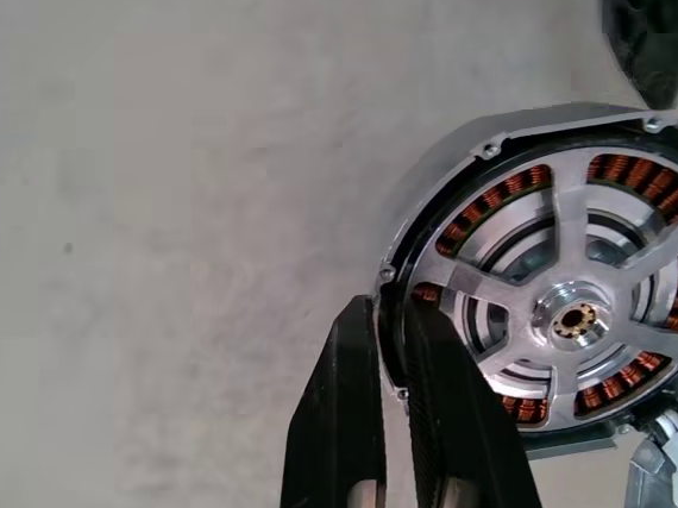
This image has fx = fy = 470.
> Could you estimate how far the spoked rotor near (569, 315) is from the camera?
From where the picture was taken, the spoked rotor near (569, 315) is about 10.1 centimetres away.
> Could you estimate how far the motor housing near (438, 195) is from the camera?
From where the picture was taken, the motor housing near (438, 195) is about 9.1 centimetres away.
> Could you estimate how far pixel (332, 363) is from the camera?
From where the picture was taken, pixel (332, 363) is about 7.6 centimetres away.
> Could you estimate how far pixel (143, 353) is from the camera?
From where the picture was taken, pixel (143, 353) is about 15.9 centimetres away.
